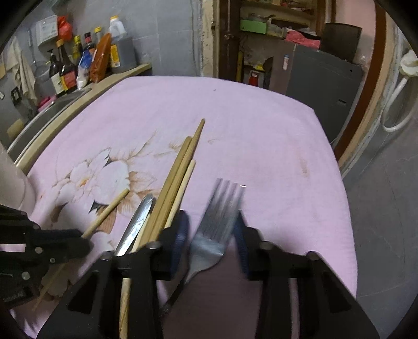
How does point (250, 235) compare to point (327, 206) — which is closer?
point (250, 235)

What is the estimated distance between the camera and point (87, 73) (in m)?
0.40

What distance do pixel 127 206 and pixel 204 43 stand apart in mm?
553

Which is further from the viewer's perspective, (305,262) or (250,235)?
(250,235)

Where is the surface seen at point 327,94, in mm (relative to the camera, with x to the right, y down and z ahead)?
(709, -469, 656)

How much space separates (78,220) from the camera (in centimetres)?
11.1

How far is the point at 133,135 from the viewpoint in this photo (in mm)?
183

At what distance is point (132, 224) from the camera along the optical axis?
11.6 cm

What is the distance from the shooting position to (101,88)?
1.157 feet

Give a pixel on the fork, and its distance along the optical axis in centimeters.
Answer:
(216, 222), 11.5 centimeters

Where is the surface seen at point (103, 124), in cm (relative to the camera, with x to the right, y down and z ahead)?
(-16.7, -8.0, 20.9)

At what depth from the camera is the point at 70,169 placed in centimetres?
15.3

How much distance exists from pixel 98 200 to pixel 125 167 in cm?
4.5

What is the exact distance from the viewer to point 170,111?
0.21 metres

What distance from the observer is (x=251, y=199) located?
0.423ft

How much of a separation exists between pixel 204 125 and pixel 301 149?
0.12 m

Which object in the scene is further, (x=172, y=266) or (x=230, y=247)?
(x=230, y=247)
